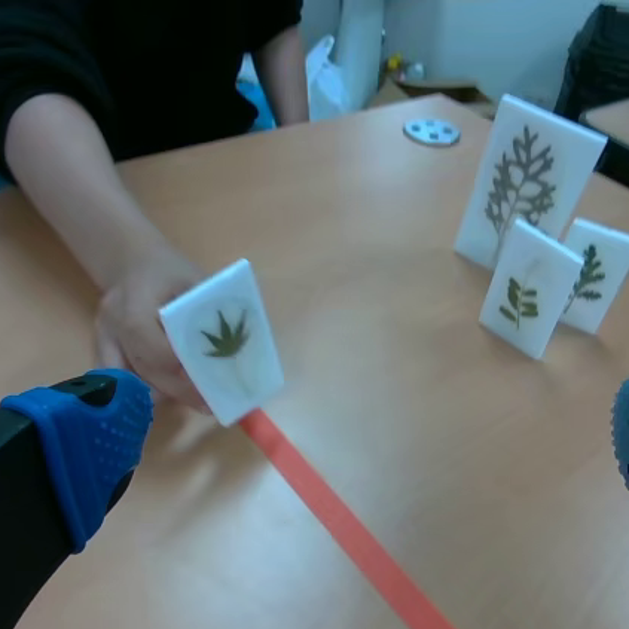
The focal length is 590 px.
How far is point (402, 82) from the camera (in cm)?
205.5
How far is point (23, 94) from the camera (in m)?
0.45
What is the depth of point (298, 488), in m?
0.37
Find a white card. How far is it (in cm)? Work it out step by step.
Location: (217, 327)
Edges: (187, 370), (269, 322)
Span in the image = sqrt((269 - 187)**2 + (370 - 322)**2) = 95 px
Actual span ~ 5.7 cm
Depth = focal length * actual span / span in the image = 590 * 5.7 / 95 = 35.4 cm
